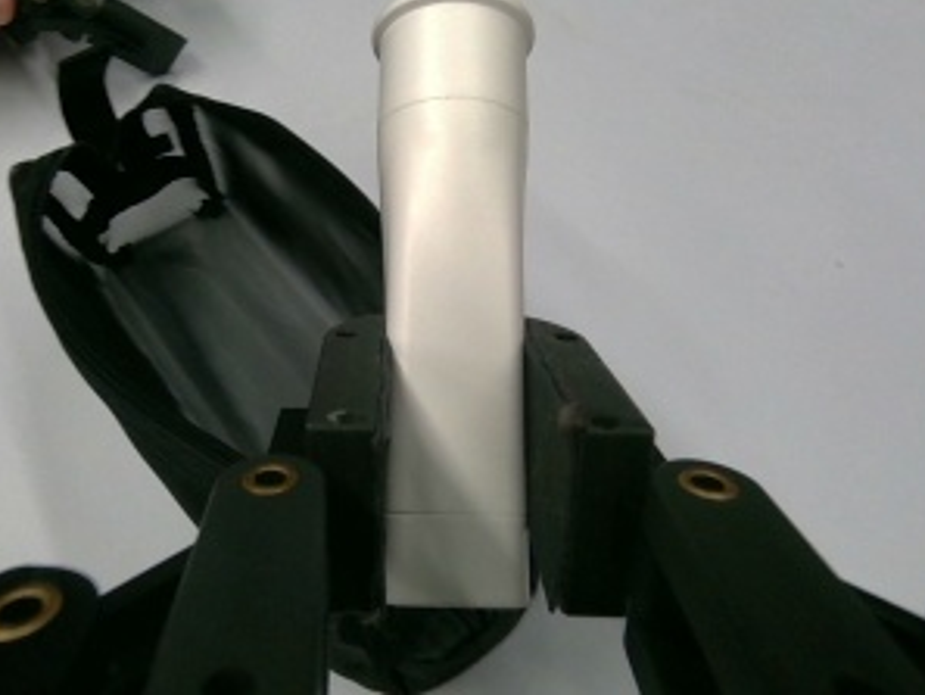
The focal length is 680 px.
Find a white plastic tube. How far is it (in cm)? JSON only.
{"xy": [453, 32], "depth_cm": 10.7}
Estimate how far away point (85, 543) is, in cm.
21.2
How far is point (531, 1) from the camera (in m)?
0.35
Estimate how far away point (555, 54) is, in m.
0.32
